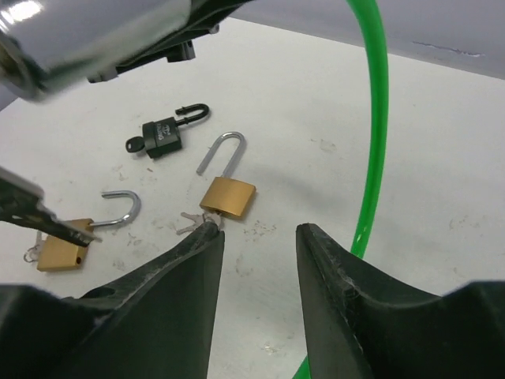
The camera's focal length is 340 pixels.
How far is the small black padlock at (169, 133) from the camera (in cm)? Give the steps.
Real size ≈ 5.1 cm
Endpoints: (163, 119), (177, 150)
Size in the image = √((177 − 163)² + (150 − 119)²) = 34 px
Distance from the camera = focal length × real size / size in the image = 340 × 5.1 / 34 = 51.0 cm
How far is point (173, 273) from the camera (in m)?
0.089
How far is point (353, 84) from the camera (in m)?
0.505
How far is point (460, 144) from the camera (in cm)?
41.1
